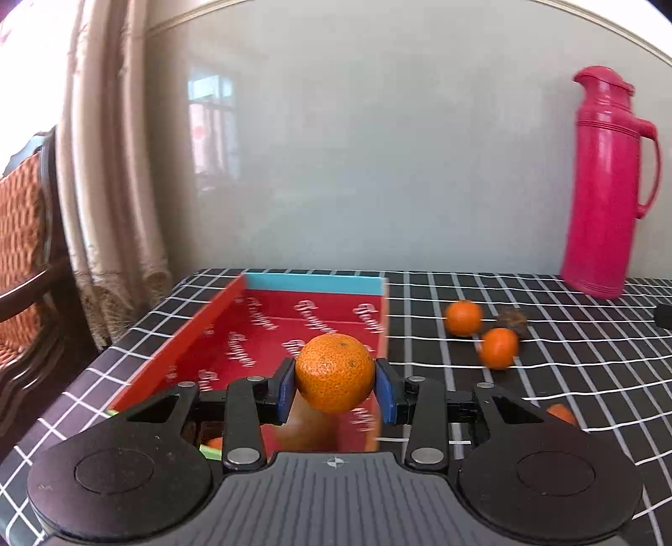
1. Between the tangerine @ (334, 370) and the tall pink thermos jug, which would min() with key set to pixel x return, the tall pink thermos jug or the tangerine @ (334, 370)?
The tangerine
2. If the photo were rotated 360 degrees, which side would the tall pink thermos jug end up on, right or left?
Right
